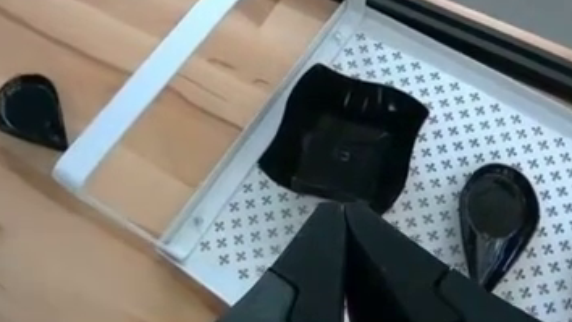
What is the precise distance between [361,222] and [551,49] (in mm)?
344

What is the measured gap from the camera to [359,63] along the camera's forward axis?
1.280 feet

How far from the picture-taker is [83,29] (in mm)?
429

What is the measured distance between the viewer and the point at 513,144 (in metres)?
0.36

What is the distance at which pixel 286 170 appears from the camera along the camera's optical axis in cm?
35.1

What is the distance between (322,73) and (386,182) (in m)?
0.08

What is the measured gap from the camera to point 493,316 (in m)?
0.06

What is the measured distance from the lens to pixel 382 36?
0.40 metres

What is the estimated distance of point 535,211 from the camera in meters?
0.33

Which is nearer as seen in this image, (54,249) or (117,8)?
(54,249)

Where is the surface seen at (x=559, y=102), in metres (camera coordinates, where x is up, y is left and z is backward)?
(0.041, -0.195, -0.366)

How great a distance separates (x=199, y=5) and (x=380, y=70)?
0.19 m

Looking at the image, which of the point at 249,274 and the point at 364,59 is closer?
the point at 249,274

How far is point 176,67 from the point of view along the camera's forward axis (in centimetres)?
22.4

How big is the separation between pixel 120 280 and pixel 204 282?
5.8 centimetres

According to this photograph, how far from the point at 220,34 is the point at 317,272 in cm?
36.3

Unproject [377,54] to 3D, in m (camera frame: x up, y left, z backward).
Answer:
(0.080, -0.069, -0.391)

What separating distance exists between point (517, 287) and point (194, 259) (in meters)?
0.20

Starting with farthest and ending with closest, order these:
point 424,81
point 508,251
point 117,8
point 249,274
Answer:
1. point 117,8
2. point 424,81
3. point 249,274
4. point 508,251

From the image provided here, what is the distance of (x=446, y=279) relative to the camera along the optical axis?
0.07 metres

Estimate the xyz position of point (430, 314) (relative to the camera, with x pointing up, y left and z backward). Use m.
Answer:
(-0.018, -0.017, -0.063)

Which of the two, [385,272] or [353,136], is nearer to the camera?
[385,272]

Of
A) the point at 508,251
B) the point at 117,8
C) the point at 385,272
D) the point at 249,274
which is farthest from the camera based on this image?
the point at 117,8
